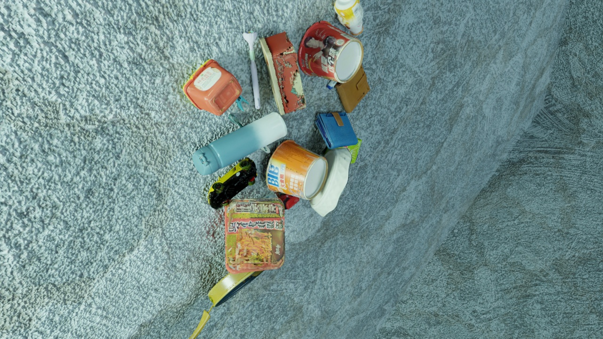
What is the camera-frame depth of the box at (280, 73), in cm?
96.0
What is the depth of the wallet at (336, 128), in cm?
124.1
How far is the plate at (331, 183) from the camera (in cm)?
123.4
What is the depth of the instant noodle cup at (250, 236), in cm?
111.4
